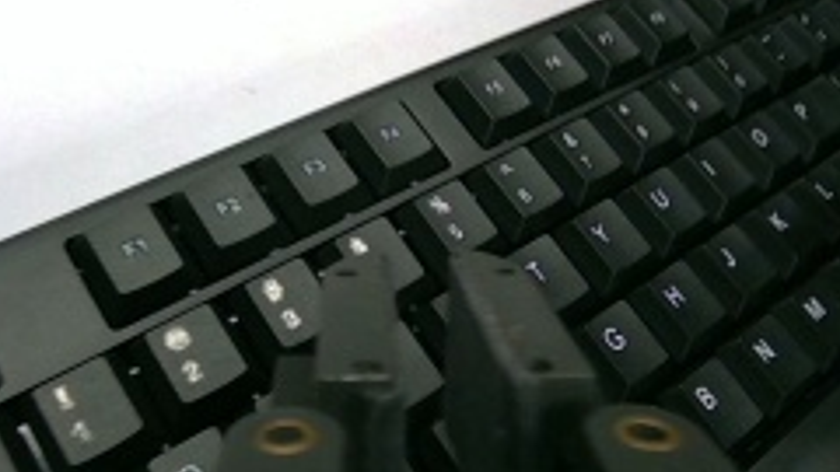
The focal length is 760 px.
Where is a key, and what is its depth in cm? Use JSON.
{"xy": [138, 270], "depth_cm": 13.0}
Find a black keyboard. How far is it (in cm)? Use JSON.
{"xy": [796, 232], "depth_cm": 16.9}
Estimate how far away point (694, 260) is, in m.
0.162
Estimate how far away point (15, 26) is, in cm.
17.8
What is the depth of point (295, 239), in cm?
14.6
